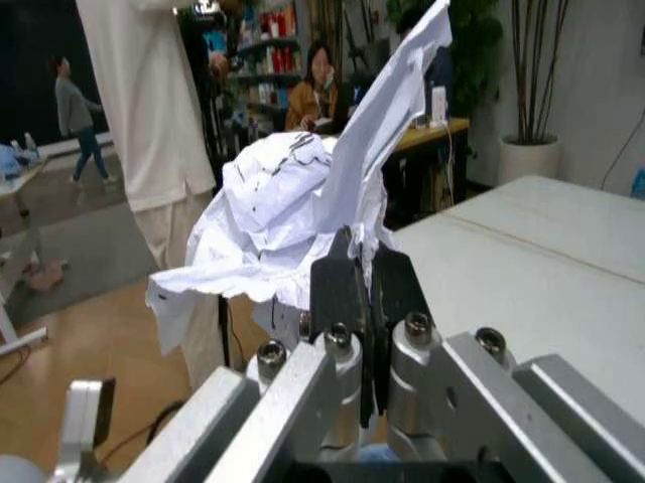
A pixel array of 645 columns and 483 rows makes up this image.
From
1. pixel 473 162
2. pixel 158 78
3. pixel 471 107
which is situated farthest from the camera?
pixel 473 162

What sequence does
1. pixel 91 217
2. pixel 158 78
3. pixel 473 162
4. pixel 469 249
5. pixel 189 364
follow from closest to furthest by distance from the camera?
pixel 469 249
pixel 158 78
pixel 189 364
pixel 473 162
pixel 91 217

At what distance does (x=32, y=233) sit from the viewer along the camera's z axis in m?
2.70

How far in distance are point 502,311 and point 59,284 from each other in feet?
10.38

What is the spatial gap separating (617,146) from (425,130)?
1343 millimetres

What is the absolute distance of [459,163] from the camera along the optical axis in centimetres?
191.2

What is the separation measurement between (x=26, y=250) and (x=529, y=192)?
338.6 centimetres

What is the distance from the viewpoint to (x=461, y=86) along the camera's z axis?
97.97 inches

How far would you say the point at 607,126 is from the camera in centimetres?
207.0

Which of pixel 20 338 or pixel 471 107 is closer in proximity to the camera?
pixel 20 338

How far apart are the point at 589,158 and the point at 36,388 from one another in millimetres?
3546

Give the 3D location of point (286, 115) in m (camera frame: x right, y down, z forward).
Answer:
(-0.260, -0.745, 2.531)

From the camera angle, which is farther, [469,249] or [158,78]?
[158,78]

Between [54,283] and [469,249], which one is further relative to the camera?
[54,283]

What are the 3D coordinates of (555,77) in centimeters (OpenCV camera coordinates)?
(166.4, -87.1, 227.3)

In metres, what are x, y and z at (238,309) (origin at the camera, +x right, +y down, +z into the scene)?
(-0.513, 0.315, 2.035)

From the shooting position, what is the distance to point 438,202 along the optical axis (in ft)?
8.07

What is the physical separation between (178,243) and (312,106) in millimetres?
1615

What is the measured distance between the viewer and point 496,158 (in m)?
2.79

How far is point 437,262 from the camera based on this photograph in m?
0.72

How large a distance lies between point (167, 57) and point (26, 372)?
179.2 cm

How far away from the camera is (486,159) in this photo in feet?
9.45

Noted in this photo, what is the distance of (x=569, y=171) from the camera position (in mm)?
2323
